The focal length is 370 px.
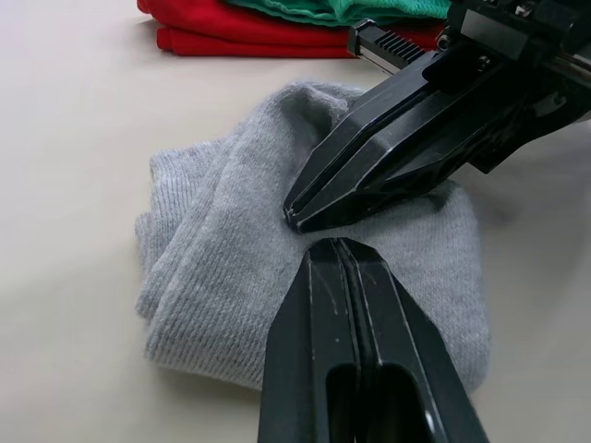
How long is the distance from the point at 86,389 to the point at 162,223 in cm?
4.3

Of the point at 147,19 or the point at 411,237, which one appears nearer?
the point at 411,237

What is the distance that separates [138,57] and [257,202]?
0.520ft

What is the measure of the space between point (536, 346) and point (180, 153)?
0.12 m

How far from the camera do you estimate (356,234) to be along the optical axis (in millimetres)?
106

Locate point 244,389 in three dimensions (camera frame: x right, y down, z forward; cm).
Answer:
(-1.1, 3.6, 7.7)

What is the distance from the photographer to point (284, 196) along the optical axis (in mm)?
108

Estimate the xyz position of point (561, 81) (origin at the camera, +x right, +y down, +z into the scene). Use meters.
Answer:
(0.077, -0.040, 0.103)

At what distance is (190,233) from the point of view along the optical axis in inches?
3.40

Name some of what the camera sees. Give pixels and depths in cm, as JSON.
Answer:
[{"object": "light grey socks", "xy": [231, 269], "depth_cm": 8.2}]

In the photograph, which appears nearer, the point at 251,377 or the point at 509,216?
the point at 251,377

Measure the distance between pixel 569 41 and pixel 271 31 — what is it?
160mm

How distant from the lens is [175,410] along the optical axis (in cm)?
7.8

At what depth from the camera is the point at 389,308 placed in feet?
0.22

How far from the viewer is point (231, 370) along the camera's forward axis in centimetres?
7.6

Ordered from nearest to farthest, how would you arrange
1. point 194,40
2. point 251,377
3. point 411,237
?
point 251,377, point 411,237, point 194,40

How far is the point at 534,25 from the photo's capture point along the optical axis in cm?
9.6

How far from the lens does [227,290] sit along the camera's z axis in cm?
8.0
